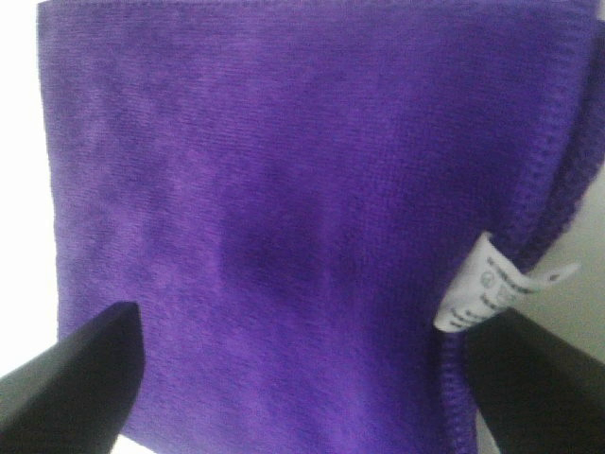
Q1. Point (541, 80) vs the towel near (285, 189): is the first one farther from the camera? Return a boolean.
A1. False

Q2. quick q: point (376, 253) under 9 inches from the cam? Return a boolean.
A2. True

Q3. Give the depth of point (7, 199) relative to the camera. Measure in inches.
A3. 7.8 inches.

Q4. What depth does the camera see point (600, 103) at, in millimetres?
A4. 100 millimetres.

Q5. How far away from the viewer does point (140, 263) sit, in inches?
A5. 6.2 inches.

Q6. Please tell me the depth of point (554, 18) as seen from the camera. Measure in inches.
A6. 3.9 inches.

